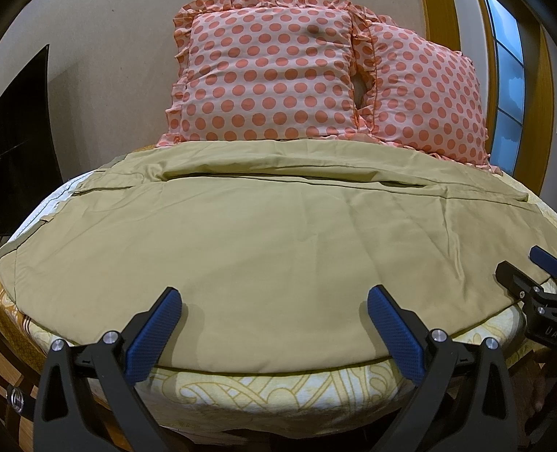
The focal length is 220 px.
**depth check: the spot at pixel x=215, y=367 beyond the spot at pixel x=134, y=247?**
no

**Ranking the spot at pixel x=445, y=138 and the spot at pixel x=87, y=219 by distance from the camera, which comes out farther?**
spot at pixel x=445, y=138

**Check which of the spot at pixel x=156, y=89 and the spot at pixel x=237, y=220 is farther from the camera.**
spot at pixel x=156, y=89

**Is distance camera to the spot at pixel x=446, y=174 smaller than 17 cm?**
no

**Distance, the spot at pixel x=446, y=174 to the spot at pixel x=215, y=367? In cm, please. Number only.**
42.2

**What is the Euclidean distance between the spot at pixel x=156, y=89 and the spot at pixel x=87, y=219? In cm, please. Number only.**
54.0

